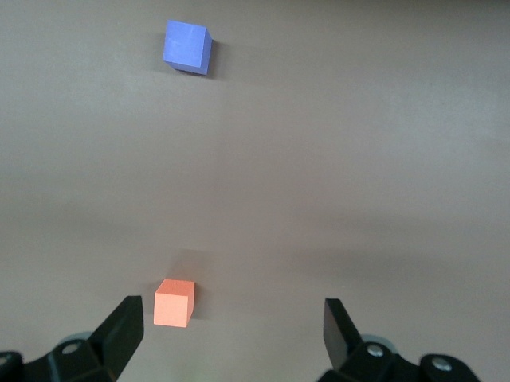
Which of the image's two halves, right or left, should you print if you want the orange block near (174, 298) in the print? Answer: Left
If a conveyor moved the orange block near (174, 298) sideways until it reached the gripper, would it carry the orange block near (174, 298) right or left in the camera image? Answer: Right
If a horizontal line swept up the image from its bottom edge, which would it touch first, the blue block near (188, 41) or the orange block near (174, 298)? Answer: The orange block
